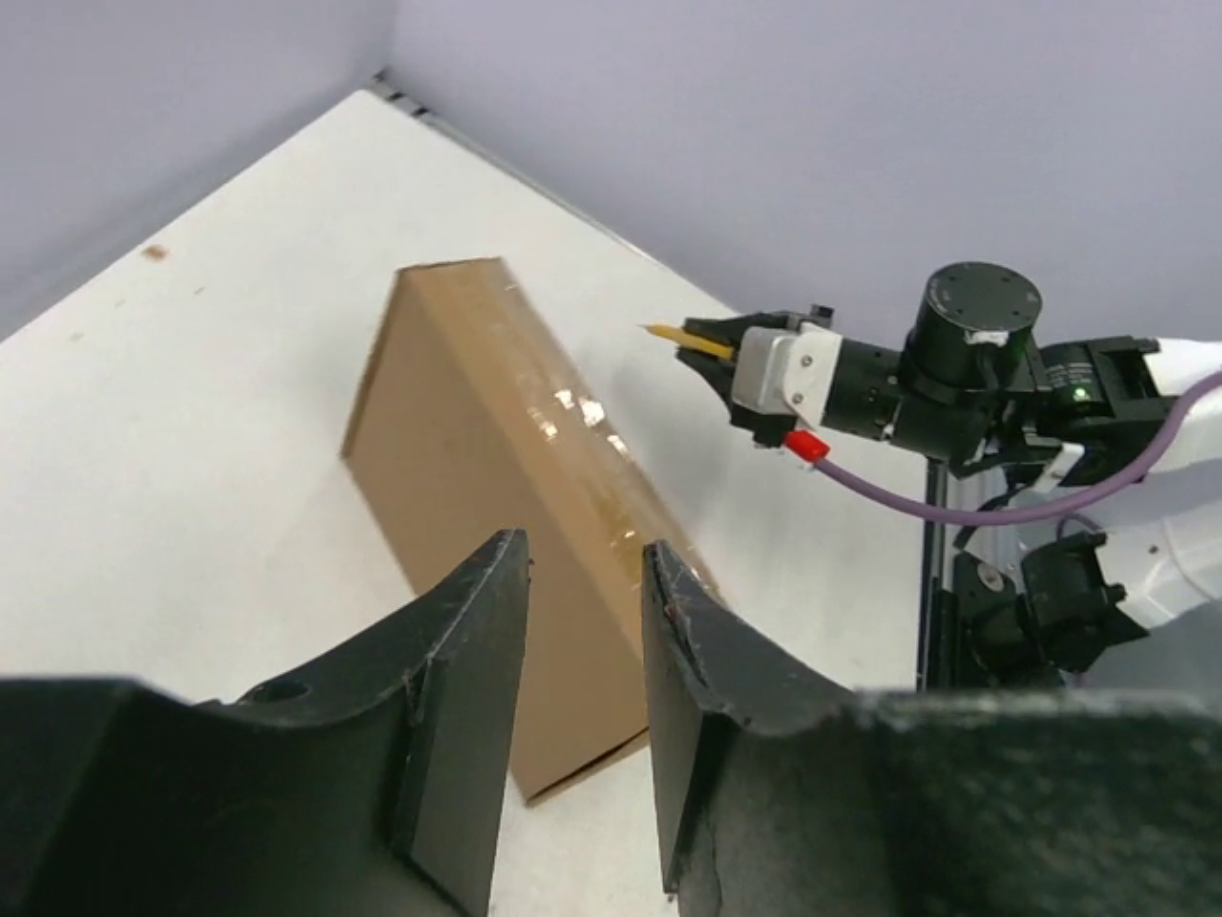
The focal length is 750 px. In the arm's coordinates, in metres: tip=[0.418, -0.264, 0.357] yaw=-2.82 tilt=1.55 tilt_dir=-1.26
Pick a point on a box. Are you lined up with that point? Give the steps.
Box: at (482, 434)
Spot straight below the gripper: (357, 857)
Error right in the image ≈ 0.005 m
Error up in the image ≈ 0.163 m
Image right, in the arm's axes = (cos(yaw), sin(yaw)) = (cos(-2.82), sin(-2.82)) = (-0.949, -0.316)
Image up, in the arm's axes = (-sin(yaw), cos(yaw)) = (0.316, -0.949)
Move = error right × image right + error up × image up = 0.005 × (-0.949, -0.316) + 0.163 × (0.316, -0.949) = (0.047, -0.156) m
Goal = tip + move = (0.418, -0.264) + (0.047, -0.156) = (0.465, -0.420) m
Length of the move = √(0.047² + (-0.156)²) = 0.163 m
Lined up (within 0.02 m)? 0.163 ≥ 0.02, so no
